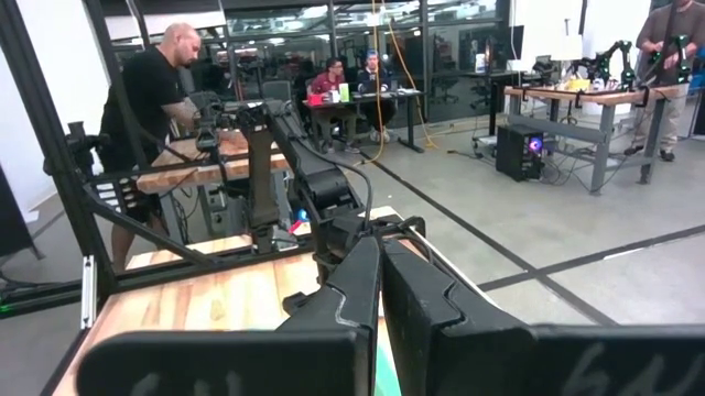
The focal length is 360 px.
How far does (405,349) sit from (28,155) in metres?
4.652

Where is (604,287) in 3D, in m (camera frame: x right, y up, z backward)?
(1.408, -0.510, -1.972)

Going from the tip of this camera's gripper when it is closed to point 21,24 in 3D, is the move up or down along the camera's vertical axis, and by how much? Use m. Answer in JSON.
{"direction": "up", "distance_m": 0.313}

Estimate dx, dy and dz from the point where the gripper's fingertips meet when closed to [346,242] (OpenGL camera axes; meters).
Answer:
(-0.016, -0.045, -0.379)

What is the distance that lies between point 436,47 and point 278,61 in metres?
2.133

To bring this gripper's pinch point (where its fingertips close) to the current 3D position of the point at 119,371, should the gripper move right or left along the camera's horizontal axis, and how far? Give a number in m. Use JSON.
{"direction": "left", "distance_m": 0.033}

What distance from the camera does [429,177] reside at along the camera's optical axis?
3.920 m

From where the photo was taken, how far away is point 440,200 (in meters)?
3.318

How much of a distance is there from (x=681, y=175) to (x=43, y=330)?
5.161 metres

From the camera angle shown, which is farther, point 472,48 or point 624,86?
point 472,48

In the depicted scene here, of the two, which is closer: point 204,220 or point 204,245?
point 204,245

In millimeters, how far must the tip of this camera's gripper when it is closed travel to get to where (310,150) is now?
485

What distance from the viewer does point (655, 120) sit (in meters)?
3.015

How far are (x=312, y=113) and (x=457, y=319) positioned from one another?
4701 millimetres

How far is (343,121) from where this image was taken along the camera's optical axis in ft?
16.051

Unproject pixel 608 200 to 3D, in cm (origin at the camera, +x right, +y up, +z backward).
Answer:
(216.7, -4.2, -298.5)

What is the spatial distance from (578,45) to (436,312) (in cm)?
391.5

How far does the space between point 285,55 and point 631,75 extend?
3.679 metres

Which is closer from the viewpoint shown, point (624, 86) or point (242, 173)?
point (242, 173)

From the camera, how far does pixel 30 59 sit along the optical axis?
0.630m

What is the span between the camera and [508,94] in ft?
11.818

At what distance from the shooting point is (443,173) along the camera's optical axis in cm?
399.5

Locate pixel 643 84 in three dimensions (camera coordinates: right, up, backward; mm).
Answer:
(2432, 926, -2944)

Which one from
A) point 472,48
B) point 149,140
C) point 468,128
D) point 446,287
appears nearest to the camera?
point 446,287

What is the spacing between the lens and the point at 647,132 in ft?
10.311

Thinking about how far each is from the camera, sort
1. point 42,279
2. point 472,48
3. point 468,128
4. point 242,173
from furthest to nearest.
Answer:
point 468,128
point 472,48
point 42,279
point 242,173

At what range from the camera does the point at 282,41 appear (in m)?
4.587
